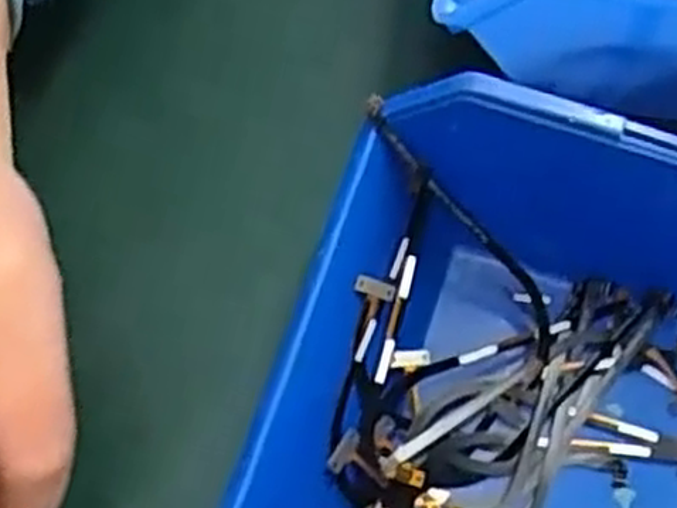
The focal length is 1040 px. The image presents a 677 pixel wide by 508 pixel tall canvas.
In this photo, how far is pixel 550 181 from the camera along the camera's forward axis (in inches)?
9.75

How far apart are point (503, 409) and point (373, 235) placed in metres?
0.057

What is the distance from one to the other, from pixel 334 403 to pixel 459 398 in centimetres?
3.6

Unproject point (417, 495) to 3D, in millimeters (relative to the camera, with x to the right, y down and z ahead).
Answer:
(19, 59, 249)

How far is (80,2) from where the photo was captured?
0.323 meters

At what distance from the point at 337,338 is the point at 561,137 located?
0.223ft

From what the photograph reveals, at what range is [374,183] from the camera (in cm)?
24.6

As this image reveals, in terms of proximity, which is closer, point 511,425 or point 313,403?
point 313,403

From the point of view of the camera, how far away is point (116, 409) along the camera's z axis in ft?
0.869

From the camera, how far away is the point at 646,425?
0.263m

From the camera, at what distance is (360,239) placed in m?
0.242

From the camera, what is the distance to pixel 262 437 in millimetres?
217

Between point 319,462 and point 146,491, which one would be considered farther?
point 146,491

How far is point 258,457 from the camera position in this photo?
0.711 feet

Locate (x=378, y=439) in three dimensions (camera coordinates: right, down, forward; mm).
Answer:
(10, 44, 247)

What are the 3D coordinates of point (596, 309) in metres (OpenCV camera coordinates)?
(0.069, 0.015, 0.273)

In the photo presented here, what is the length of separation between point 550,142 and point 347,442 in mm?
83

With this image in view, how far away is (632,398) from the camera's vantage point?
0.265 m

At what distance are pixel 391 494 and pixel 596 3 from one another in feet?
0.413
